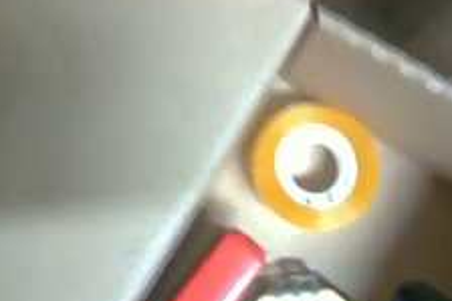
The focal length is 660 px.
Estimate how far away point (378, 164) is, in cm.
30.8
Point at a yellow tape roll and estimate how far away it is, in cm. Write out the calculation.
Position in the image: (309, 130)
Opposite edges: (270, 120), (362, 212)
Size in the image = √((362 − 270)² + (212 − 120)²) = 130 px
Real size ≈ 5.9 cm
Distance = focal length × real size / size in the image = 660 × 5.9 / 130 = 30.0 cm
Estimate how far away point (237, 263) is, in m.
0.281
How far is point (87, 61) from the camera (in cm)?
22.3
